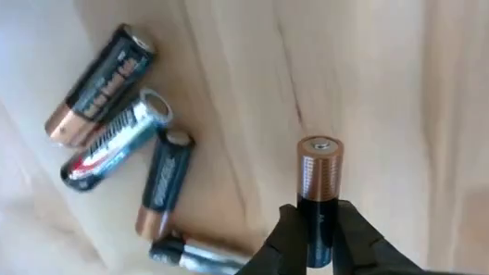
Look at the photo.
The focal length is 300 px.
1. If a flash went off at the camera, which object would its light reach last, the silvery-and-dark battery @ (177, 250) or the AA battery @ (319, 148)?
The silvery-and-dark battery.
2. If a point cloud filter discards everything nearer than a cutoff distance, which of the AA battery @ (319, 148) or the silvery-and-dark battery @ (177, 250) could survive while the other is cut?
The silvery-and-dark battery.
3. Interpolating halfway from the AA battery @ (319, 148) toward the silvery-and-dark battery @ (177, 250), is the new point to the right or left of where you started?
Left.
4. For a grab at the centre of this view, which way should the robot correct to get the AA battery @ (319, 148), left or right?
Right.
